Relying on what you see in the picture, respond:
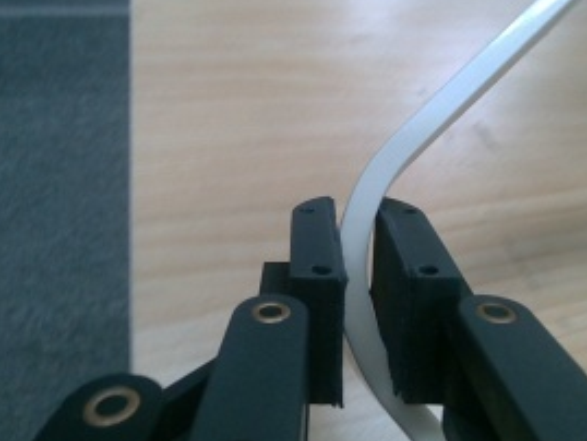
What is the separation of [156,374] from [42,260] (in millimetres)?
827

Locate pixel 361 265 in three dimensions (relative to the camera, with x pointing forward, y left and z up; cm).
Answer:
(9.7, -1.4, -0.9)

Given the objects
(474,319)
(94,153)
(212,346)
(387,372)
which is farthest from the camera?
(94,153)

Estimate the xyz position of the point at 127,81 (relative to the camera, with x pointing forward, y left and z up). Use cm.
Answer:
(119.1, 41.6, 34.9)

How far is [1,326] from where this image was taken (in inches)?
30.95

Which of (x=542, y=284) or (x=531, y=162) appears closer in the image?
(x=542, y=284)

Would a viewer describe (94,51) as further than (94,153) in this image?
Yes

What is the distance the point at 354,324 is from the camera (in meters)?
0.093

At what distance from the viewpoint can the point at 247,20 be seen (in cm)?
28.8

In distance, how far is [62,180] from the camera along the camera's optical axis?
3.221 feet

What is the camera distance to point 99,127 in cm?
108.1

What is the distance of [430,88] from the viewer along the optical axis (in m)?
0.258

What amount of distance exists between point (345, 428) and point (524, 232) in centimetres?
11.4

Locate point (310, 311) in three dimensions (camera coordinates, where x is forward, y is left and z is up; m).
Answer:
(0.079, -0.003, -0.015)

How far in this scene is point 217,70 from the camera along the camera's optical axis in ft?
0.829

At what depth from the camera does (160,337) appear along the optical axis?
157 mm

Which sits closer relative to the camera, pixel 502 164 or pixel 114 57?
pixel 502 164

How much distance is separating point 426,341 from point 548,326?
0.385 feet

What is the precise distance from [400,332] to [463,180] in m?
0.152

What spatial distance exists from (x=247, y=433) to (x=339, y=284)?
0.033 meters

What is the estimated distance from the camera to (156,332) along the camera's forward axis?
15.8 centimetres

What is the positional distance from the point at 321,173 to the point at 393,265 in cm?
12.8

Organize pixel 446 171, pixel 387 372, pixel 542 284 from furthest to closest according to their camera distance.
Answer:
pixel 446 171, pixel 542 284, pixel 387 372
